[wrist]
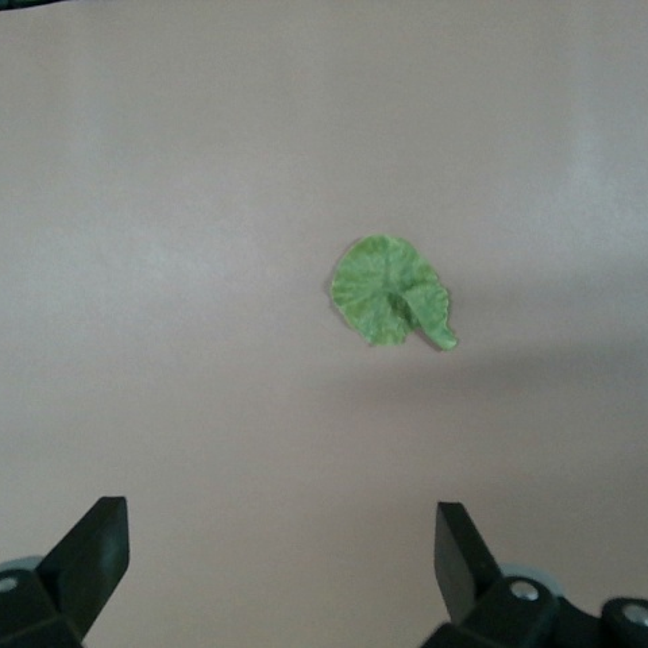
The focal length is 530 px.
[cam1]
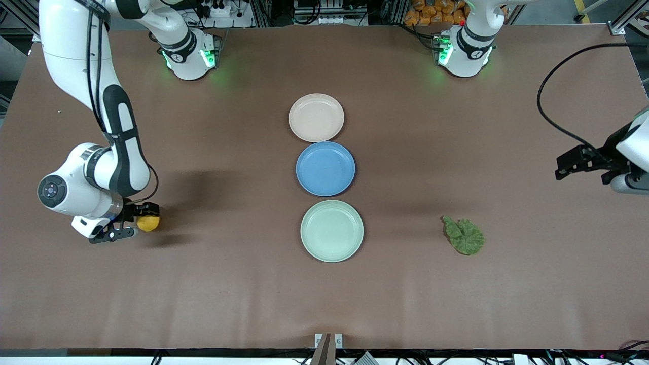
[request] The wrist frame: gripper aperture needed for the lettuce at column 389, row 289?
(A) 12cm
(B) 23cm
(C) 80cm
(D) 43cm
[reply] (A)
